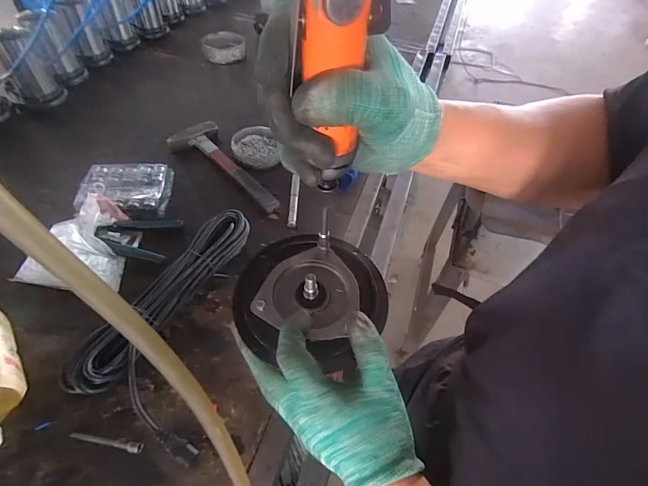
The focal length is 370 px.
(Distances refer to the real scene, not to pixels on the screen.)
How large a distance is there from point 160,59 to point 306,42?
127.7 cm

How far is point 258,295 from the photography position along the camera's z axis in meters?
0.345

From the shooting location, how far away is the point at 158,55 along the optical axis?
1.258 m

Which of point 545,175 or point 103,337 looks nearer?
point 545,175

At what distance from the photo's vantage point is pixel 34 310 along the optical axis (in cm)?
61.2

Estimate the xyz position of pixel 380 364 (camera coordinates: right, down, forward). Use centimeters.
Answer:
(4.5, 9.9, 29.8)

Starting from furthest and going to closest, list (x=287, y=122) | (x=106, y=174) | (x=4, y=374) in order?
(x=106, y=174) → (x=4, y=374) → (x=287, y=122)

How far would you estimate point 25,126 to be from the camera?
0.961m

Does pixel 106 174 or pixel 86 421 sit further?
pixel 106 174

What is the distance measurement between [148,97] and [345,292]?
1032 mm

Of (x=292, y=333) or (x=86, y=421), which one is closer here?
(x=292, y=333)

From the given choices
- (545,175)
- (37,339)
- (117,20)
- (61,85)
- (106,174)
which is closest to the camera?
(545,175)

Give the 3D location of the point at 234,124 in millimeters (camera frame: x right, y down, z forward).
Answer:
(-278, -367, 1141)

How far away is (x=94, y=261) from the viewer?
2.088 ft

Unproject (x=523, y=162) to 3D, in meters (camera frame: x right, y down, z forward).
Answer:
(0.163, -0.066, 0.302)

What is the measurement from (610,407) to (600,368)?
18 mm

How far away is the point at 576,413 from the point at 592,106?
27.7 cm

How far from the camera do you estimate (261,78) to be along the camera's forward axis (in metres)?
0.211

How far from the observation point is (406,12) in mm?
1657

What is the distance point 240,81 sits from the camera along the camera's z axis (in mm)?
1216

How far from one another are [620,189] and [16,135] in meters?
1.214

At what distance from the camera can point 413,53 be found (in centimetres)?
136.8

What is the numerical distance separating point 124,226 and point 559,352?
728mm
